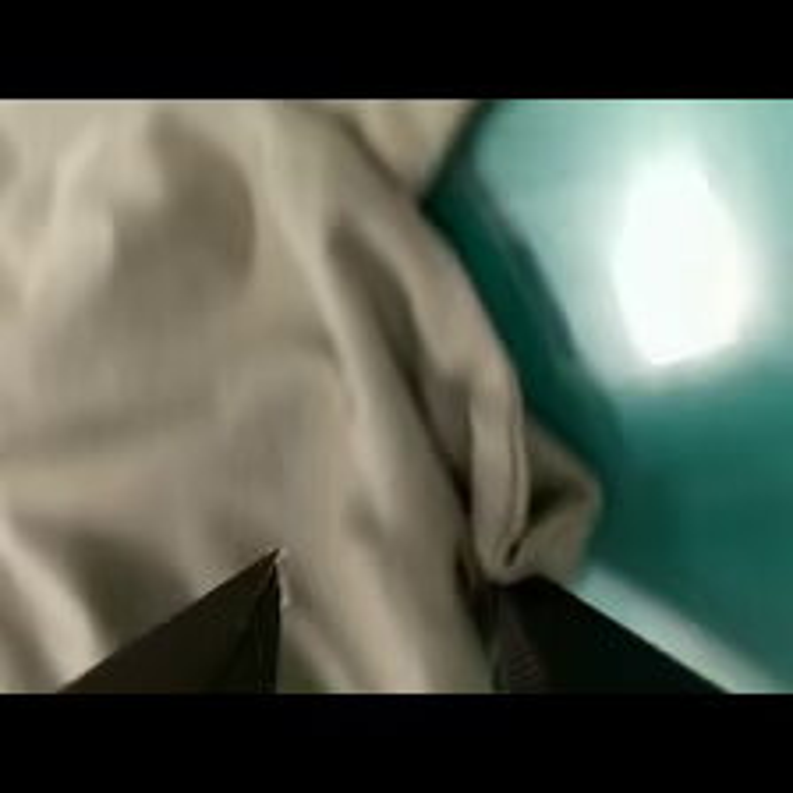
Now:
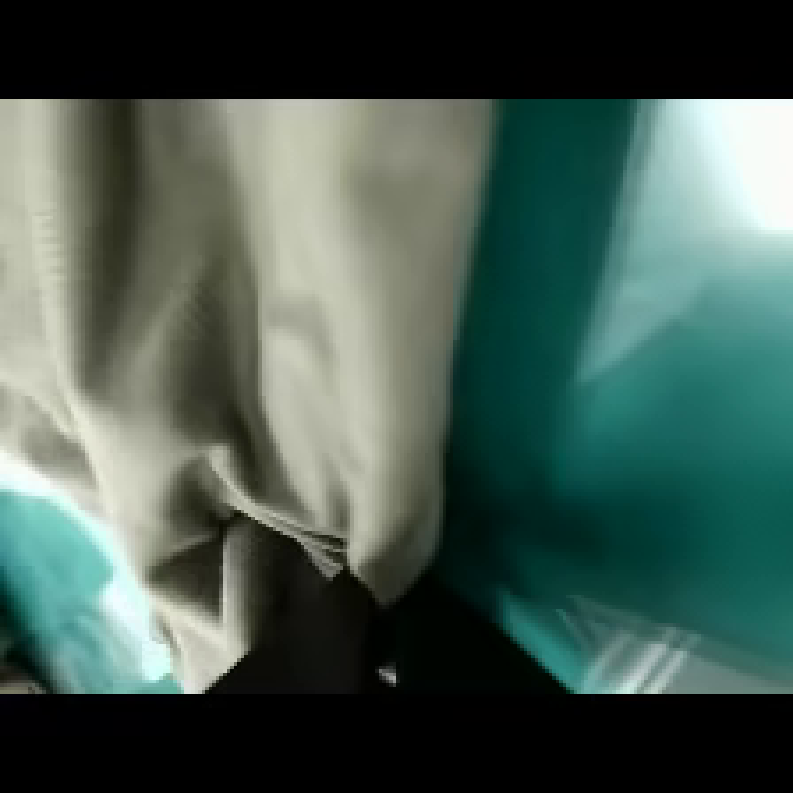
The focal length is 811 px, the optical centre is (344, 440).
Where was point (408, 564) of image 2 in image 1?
moved
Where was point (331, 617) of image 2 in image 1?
on the gripper
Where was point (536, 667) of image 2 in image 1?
on the gripper
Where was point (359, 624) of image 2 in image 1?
on the gripper
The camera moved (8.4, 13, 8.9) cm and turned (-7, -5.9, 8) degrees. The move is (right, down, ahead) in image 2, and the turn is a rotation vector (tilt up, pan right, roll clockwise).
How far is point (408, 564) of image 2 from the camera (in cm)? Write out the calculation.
Match in image 1: it moved, so can't triangulate
Depth by eye ≈ 16.9 cm
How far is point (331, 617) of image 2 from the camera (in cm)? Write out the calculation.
Match in image 1: it moves with the camera, so can't triangulate
Depth by eye ≈ 15.5 cm
